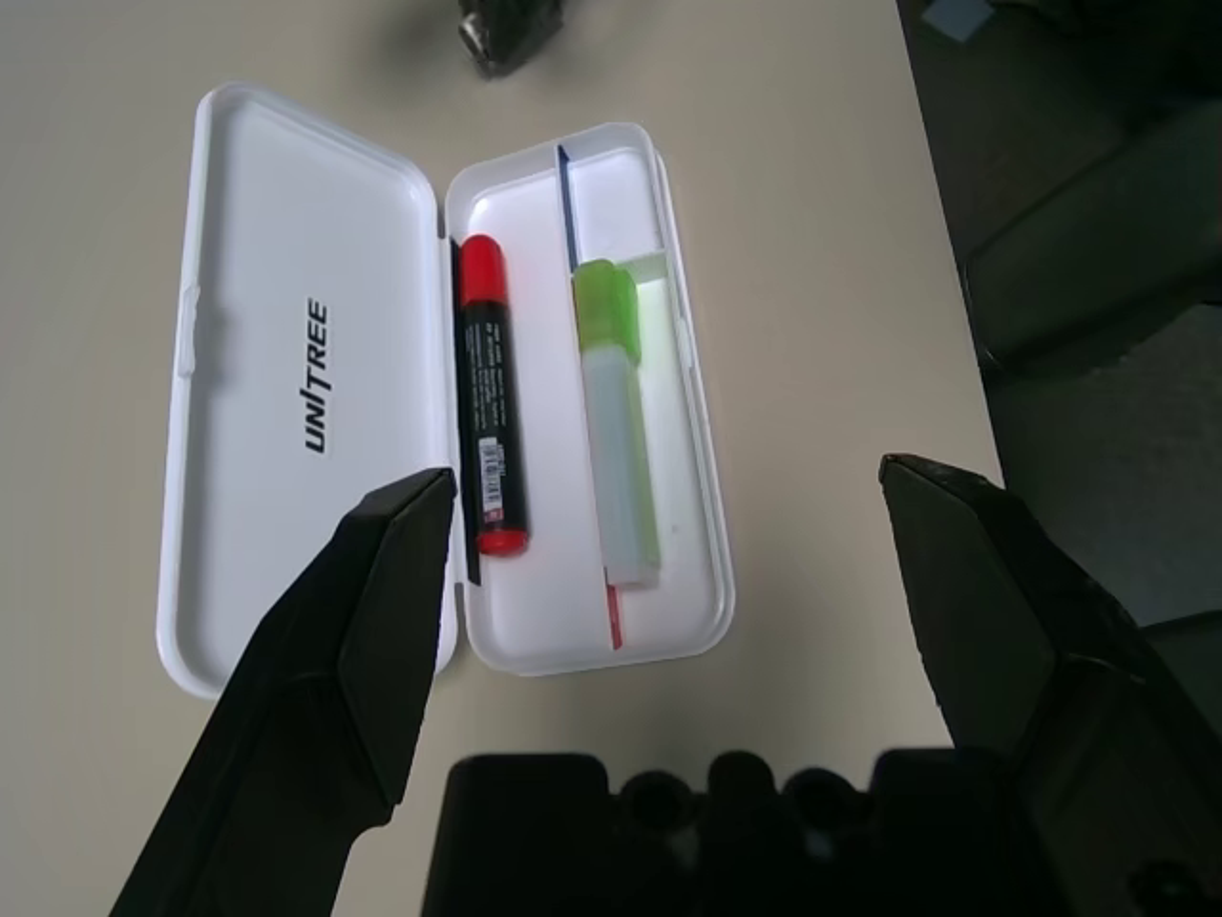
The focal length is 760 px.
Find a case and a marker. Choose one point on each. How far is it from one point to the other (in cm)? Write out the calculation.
Case: at (316, 247), depth: about 25.7 cm
Marker: at (493, 457), depth: about 25.8 cm
Gap in the image plane: about 9.4 cm
Depth gap = 25.8 - 25.7 = 0.1 cm
Total distance = sqrt(gap in the image plane^2 + depth gap^2) = sqrt(9.4^2 + 0.1^2) = 9.4 cm
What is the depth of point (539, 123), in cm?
31.4
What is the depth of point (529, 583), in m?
0.26
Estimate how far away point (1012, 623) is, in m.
0.08
